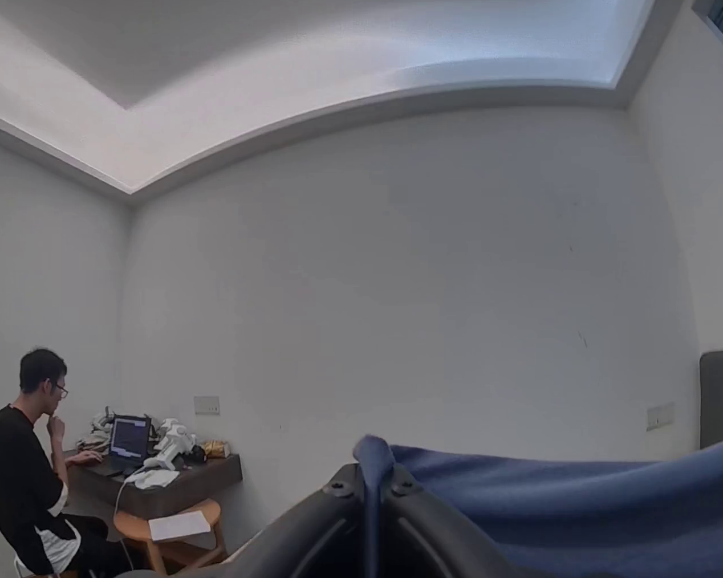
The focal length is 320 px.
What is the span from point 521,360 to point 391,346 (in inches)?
21.49

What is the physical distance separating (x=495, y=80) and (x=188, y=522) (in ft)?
7.605

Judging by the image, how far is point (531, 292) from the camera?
4.045 feet

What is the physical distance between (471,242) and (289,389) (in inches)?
41.03

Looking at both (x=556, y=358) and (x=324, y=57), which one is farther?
(x=324, y=57)

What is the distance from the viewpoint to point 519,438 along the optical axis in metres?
1.115

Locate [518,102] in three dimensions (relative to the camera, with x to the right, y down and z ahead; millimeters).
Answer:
(801, -1002, 1397)

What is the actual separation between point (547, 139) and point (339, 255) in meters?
1.196

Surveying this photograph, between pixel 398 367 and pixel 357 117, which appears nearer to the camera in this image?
pixel 398 367

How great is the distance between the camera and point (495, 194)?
1.356 meters

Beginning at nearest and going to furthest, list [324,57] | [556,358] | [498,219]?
1. [556,358]
2. [498,219]
3. [324,57]

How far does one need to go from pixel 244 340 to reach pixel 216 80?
1465 millimetres

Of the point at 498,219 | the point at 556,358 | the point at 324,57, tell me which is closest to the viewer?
the point at 556,358

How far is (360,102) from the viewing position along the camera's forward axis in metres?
1.460

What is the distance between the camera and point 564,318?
117.4cm

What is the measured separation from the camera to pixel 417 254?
1.382 meters

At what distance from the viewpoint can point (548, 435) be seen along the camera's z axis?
1.084 metres

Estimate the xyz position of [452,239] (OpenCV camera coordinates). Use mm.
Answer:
(391, -221, 1360)

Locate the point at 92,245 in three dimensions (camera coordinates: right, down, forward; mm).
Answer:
(-1714, -329, 1601)

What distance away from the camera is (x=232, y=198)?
170.3cm

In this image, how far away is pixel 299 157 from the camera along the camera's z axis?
5.412ft

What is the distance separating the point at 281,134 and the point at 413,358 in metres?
1.328
